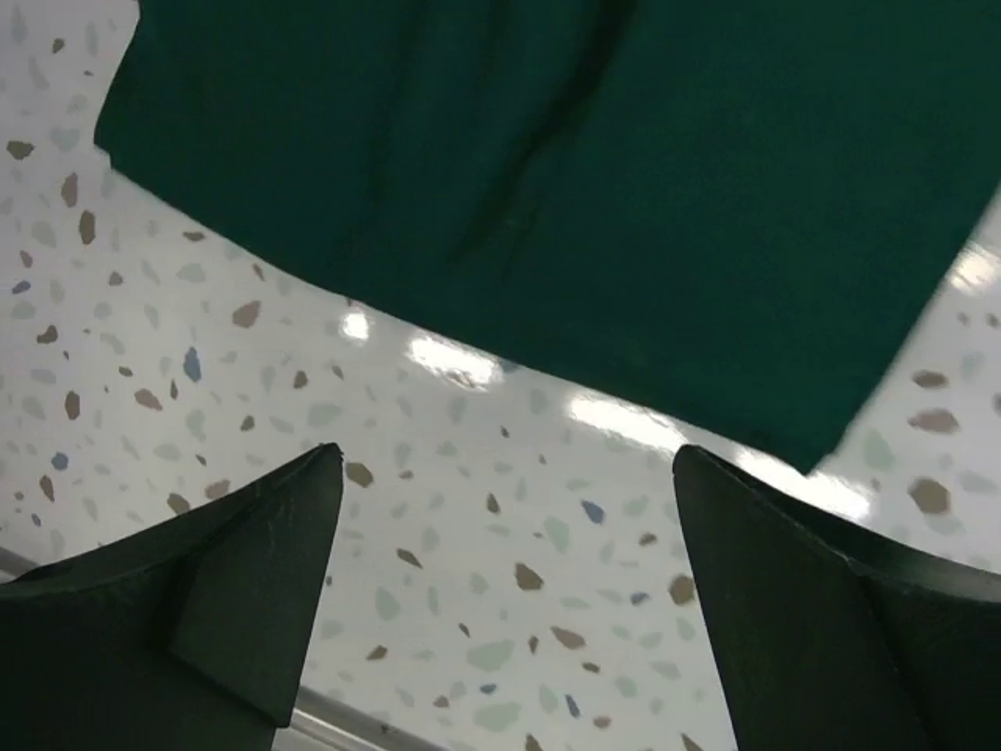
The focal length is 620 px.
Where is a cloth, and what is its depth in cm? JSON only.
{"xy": [693, 210], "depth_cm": 27.6}
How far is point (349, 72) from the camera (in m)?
0.31
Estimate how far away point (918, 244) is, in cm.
26.4
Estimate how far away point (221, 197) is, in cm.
33.8
